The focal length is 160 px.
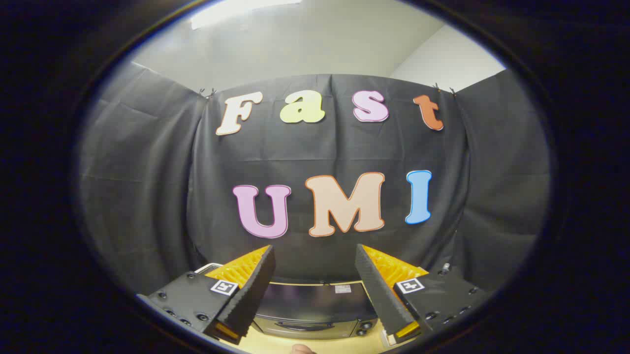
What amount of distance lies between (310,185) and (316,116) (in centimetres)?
38.8

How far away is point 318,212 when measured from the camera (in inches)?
27.00

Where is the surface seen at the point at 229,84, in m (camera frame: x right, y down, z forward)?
(-0.635, -0.815, 0.802)

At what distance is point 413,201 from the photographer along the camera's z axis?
0.701 meters

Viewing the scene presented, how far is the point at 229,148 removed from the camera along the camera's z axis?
719 millimetres

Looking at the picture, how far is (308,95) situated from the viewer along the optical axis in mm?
735

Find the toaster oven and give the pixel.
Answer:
(315, 307)

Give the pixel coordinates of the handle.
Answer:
(294,327)

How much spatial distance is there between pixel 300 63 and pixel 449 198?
1.373 meters

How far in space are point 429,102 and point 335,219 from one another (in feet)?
3.364

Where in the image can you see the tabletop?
(320, 344)

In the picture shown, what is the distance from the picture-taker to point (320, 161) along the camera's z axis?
69.7 cm

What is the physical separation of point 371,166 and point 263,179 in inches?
19.48

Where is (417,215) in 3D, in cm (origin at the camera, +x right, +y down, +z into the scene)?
(50.5, 18.6, 70.0)

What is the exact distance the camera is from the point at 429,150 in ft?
2.337

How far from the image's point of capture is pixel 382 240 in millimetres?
695

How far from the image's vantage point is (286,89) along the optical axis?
75.0 centimetres
